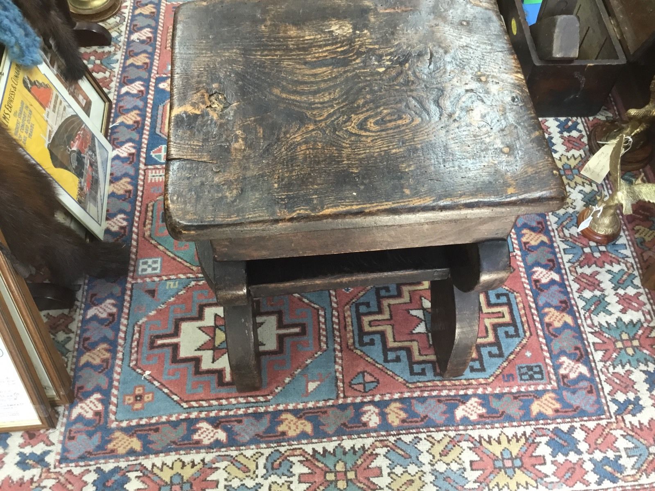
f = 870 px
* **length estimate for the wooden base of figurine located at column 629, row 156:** 0.4 feet.
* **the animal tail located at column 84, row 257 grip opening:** 0.2 feet.
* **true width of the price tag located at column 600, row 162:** 0.1 feet.
